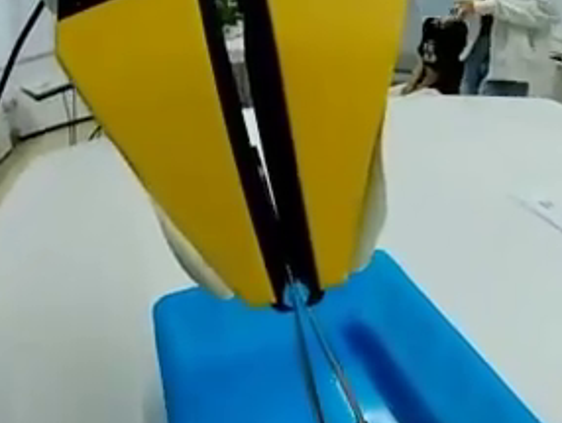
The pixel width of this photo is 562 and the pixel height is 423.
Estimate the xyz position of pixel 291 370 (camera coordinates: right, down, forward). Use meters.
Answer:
(0.004, 0.083, 0.208)

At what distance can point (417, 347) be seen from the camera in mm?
178

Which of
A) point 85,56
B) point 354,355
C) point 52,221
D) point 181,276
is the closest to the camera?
point 85,56

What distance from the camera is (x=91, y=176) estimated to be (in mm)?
510

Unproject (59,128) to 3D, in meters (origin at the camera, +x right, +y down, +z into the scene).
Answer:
(-2.395, -0.948, 3.975)

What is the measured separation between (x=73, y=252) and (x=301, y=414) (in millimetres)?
262

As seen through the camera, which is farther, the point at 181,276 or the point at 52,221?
the point at 52,221

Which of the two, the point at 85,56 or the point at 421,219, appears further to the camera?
the point at 421,219

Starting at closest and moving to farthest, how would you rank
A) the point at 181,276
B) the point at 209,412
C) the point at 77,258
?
the point at 209,412, the point at 181,276, the point at 77,258

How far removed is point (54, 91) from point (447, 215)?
66.1 centimetres

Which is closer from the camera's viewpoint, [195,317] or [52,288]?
[195,317]

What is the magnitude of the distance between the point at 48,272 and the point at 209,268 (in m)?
0.325

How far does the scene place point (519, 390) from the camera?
0.586ft

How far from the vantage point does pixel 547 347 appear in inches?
7.97

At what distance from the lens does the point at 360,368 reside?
0.671 feet

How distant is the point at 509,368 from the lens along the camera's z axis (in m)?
0.193

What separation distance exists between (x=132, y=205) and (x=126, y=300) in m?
0.160

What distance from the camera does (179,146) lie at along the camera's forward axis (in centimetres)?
5.3

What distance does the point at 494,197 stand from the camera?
0.384m

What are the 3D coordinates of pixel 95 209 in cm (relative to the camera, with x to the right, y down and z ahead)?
(-20.0, -0.8, 41.6)

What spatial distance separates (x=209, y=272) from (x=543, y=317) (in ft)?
0.830

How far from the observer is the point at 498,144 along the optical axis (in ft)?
1.762
